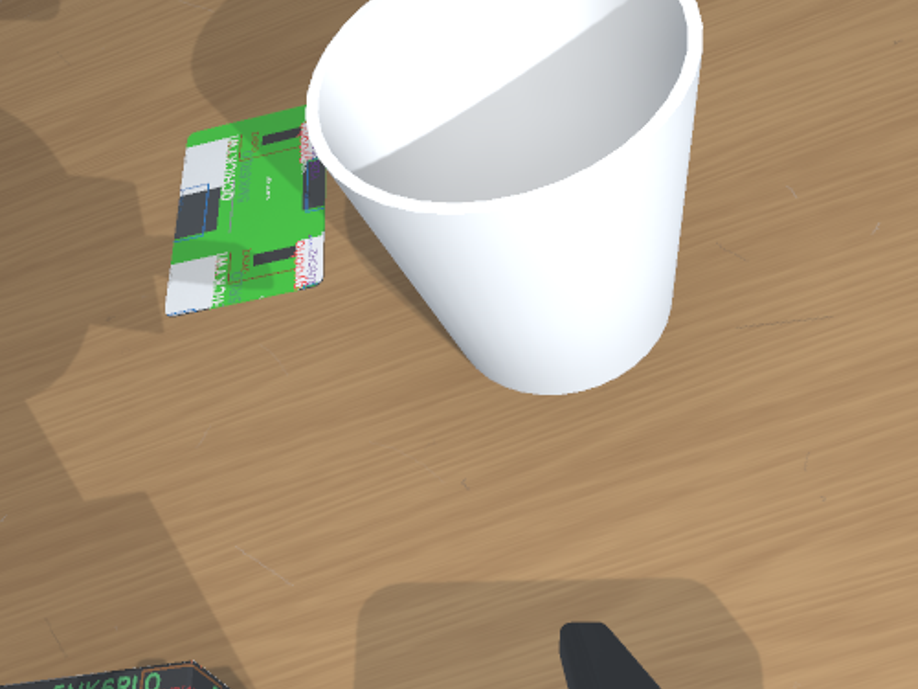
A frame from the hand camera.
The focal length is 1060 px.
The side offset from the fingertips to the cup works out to 4.9 centimetres right.
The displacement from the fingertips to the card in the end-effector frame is 3.4 centimetres left, 1.8 centimetres up and 23.8 centimetres forward.
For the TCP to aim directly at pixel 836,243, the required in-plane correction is 13.5 centimetres right and 2.2 centimetres up.
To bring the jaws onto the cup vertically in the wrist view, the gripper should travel 5.4 centimetres up.
